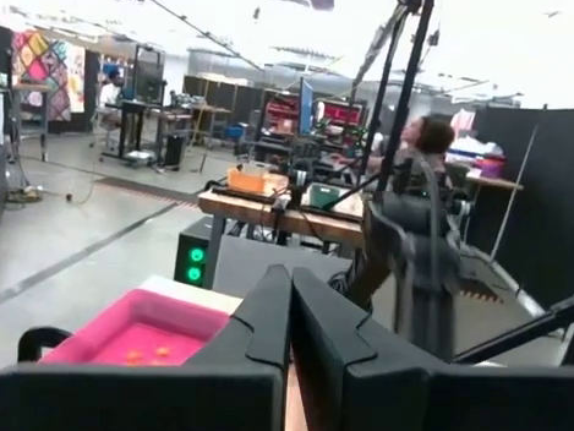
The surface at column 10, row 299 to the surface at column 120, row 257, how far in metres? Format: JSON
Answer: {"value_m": 0.86}
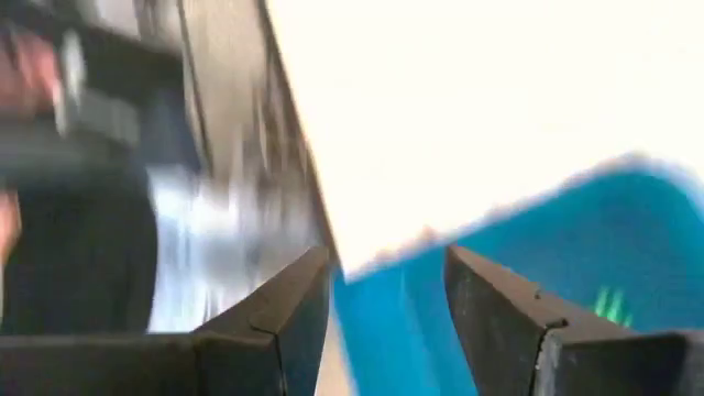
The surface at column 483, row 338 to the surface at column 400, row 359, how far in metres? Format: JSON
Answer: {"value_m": 0.19}
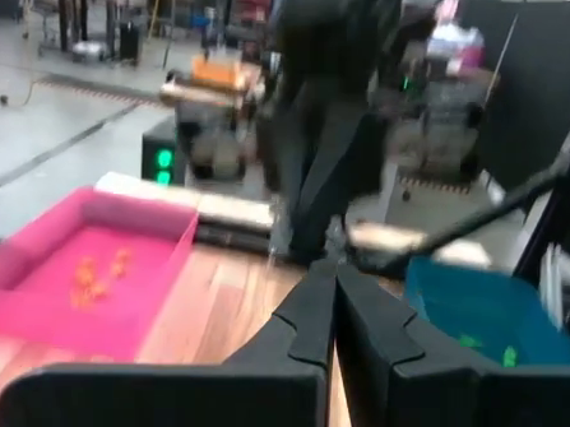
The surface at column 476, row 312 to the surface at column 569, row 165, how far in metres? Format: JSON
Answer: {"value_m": 0.25}
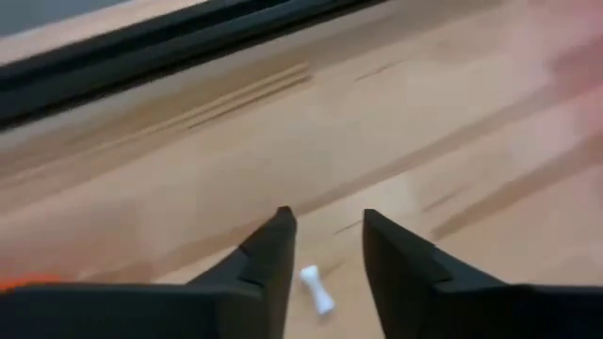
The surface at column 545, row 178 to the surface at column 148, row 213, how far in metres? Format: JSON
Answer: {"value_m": 0.22}
